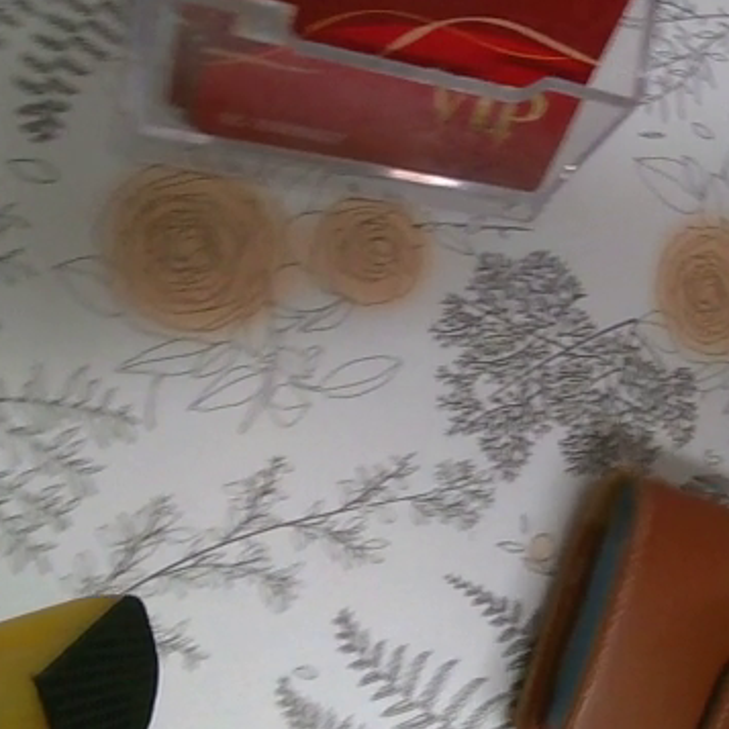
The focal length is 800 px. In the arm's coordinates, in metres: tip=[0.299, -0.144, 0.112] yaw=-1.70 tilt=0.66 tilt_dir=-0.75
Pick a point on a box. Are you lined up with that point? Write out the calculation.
Box: at (407, 21)
Spot straight below the gripper: (271, 517)
Gap right in the image ≈ 0.019 m
Gap up in the image ≈ 0.103 m
Image right, in the arm's axes = (cos(yaw), sin(yaw)) = (cos(-1.70), sin(-1.70)) = (-0.129, -0.992)
Image up, in the arm's axes = (-sin(yaw), cos(yaw)) = (0.992, -0.129)
Move = gap right × image right + gap up × image up = 0.019 × (-0.129, -0.992) + 0.103 × (0.992, -0.129) = (0.100, -0.032) m
Target = tip + move = (0.299, -0.144) + (0.100, -0.032) = (0.399, -0.176) m
Length of the move = √(0.100² + (-0.032)²) = 0.105 m
Lined up (within 0.02 m)? 0.105 ≥ 0.02, so no
